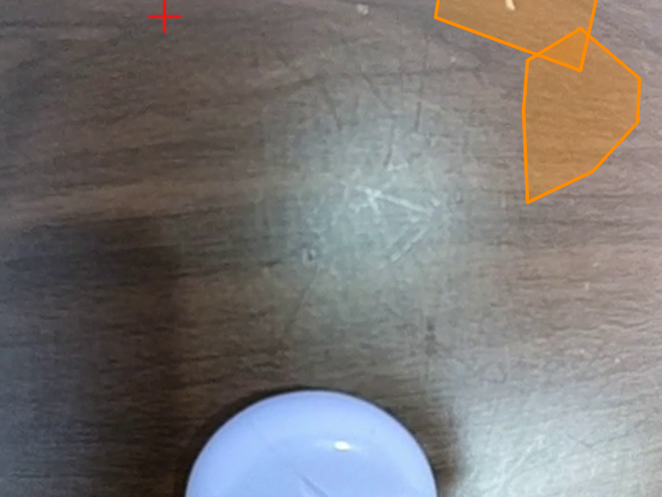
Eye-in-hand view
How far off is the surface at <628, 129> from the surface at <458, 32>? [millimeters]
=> 52
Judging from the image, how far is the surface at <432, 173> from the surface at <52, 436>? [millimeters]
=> 100
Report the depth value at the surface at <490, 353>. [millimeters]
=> 113
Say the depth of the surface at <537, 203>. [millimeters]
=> 117
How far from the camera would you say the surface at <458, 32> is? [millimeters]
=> 115
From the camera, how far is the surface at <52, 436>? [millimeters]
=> 97
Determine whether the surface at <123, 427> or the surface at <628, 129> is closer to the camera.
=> surface at <123, 427>
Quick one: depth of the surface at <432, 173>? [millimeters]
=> 113
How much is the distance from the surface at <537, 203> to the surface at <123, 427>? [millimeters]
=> 105
